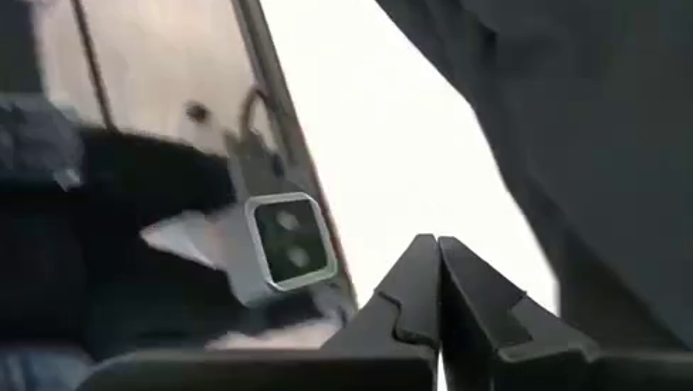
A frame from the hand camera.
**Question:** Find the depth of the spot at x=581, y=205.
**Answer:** Approx. 18.2 cm

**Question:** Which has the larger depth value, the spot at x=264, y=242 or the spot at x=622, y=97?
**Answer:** The spot at x=264, y=242

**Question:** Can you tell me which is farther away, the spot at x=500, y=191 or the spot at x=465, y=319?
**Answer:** The spot at x=500, y=191

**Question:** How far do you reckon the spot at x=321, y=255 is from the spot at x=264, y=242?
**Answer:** Approx. 3.3 cm

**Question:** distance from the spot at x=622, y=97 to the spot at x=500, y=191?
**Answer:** Approx. 6.3 cm

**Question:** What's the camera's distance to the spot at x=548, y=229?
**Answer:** Approx. 19.1 cm

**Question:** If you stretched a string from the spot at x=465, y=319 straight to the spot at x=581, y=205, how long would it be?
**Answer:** Approx. 13.6 cm

